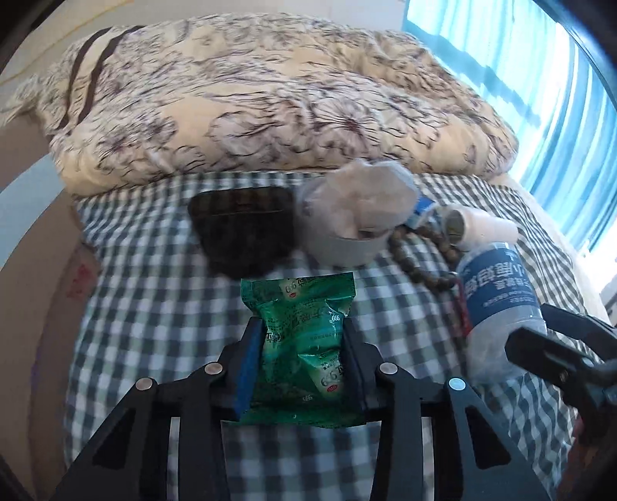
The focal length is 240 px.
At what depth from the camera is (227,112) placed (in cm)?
20.9

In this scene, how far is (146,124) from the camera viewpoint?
0.652 ft

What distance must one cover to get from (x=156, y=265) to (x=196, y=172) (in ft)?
0.393

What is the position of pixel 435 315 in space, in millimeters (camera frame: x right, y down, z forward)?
(98, 37, 147)

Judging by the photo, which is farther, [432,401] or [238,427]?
[238,427]

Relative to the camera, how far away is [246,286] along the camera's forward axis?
0.132 meters

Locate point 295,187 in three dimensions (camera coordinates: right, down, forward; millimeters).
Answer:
(-3, -78, 232)

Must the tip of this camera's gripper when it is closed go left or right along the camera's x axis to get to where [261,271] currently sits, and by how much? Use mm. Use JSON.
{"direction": "left", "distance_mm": 26}

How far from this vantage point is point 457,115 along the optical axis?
0.254m

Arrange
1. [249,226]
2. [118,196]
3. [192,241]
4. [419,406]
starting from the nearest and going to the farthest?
[419,406], [249,226], [192,241], [118,196]

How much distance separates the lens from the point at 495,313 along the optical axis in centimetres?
10.3

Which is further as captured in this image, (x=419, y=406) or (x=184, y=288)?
(x=184, y=288)

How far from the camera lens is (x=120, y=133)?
193 millimetres

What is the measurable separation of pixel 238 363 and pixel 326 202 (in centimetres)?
12.5

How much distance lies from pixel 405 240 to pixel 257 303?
0.146 meters

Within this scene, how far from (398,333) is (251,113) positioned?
0.246m

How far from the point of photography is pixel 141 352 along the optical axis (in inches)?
4.61

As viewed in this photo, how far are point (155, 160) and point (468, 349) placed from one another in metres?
0.323

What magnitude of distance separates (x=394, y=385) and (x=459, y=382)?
0.027 meters

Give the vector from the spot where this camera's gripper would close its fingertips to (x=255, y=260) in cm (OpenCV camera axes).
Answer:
(-3.0, -3.8, 3.0)

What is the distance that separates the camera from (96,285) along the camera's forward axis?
14.3 centimetres

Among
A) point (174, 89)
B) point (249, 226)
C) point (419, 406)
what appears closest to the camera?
point (419, 406)

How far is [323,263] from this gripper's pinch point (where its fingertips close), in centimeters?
6.0

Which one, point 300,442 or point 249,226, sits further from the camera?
point 249,226

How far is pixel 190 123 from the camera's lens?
0.669ft

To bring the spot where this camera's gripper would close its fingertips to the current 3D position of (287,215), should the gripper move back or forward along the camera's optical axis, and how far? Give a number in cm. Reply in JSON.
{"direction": "forward", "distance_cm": 2.3}

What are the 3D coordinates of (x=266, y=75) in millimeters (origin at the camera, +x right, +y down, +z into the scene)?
(-46, -270, 259)
